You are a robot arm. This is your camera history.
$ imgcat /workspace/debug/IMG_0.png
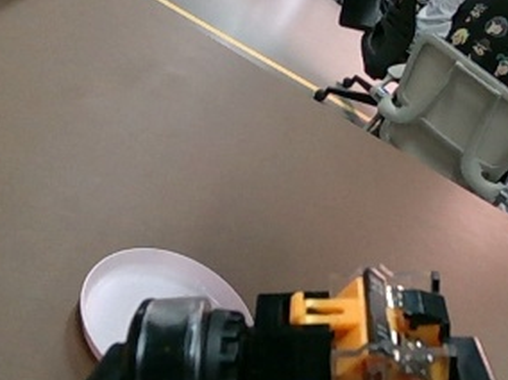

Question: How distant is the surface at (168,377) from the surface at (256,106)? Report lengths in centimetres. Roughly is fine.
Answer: approx. 114 cm

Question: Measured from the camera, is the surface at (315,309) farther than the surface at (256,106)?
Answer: no

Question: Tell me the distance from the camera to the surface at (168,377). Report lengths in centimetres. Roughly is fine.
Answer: approx. 14 cm

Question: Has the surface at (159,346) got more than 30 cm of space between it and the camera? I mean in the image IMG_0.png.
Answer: no

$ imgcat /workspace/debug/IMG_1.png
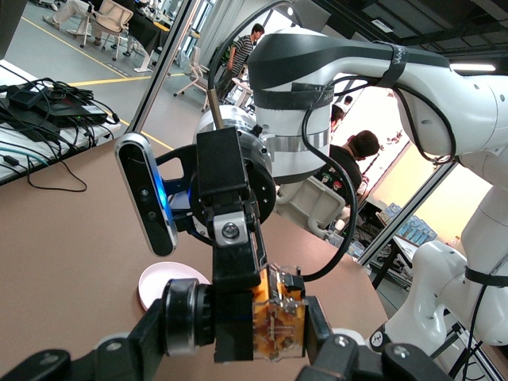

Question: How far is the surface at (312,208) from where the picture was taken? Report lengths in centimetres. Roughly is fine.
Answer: approx. 206 cm

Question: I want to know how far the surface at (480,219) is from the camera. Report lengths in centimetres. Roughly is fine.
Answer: approx. 62 cm

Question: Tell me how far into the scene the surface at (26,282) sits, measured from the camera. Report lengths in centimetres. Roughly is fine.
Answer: approx. 55 cm

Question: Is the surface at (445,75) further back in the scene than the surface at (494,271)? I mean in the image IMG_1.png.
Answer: no

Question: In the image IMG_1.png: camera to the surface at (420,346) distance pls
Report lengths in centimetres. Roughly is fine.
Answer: approx. 72 cm

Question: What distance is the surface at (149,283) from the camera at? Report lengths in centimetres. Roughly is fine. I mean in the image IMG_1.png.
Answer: approx. 68 cm

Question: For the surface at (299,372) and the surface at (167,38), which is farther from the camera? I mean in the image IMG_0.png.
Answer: the surface at (167,38)

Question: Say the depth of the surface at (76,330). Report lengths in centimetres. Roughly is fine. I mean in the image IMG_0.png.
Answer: approx. 69 cm

